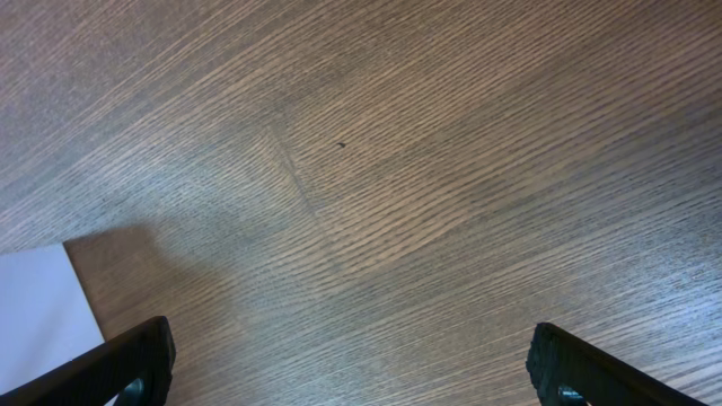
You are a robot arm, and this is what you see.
Depth estimate for the surface at x=486, y=300, please. [cm]
=> The depth is 19.7 cm.
For this image, determine the depth of the surface at x=25, y=338. [cm]
=> Its depth is about 19.5 cm.
Work out how far the surface at x=511, y=209 is from the camera's viewpoint. [cm]
=> Its depth is about 19.1 cm.
How far off is the surface at x=212, y=177 from whoever took this picture, in cm?
=> Somewhere near 21.5 cm.
distance from camera to the surface at x=605, y=271, in cm?
=> Maybe 18.6 cm.
Depth to the surface at x=32, y=186, please. [cm]
=> It's about 23.7 cm away.
